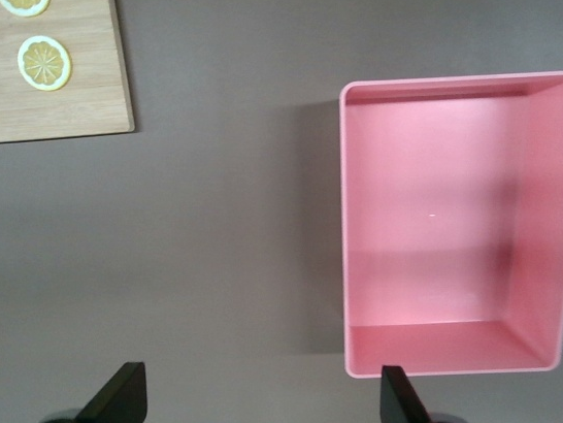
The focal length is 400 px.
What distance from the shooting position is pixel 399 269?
520 millimetres

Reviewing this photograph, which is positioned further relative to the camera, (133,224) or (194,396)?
(194,396)

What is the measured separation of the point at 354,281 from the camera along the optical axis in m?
0.526

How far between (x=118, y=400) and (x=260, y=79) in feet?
1.352

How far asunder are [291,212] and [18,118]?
0.345m

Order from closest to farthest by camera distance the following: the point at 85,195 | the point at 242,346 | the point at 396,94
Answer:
the point at 396,94 → the point at 85,195 → the point at 242,346

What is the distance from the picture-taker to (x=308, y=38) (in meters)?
0.463

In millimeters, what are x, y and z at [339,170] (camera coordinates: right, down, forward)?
(72, -50, 495)

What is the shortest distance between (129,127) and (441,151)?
37.7 cm

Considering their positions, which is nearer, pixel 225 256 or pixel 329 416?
pixel 225 256

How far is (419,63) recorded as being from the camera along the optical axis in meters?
0.462

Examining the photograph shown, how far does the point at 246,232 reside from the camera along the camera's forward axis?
1.701 feet

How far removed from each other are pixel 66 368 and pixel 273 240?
1.192ft

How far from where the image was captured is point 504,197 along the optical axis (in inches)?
19.31

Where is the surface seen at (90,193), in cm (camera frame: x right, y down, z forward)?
(-24.4, -2.3, 51.6)

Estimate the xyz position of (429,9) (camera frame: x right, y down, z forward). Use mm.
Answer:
(166, -226, 449)

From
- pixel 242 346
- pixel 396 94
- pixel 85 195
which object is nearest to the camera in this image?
pixel 396 94

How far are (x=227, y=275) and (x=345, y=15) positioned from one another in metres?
0.348

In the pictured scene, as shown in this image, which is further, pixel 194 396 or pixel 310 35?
pixel 194 396

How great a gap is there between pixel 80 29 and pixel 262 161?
25.0cm

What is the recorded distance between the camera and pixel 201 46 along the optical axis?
471mm

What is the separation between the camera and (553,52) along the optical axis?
451mm

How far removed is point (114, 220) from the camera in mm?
523
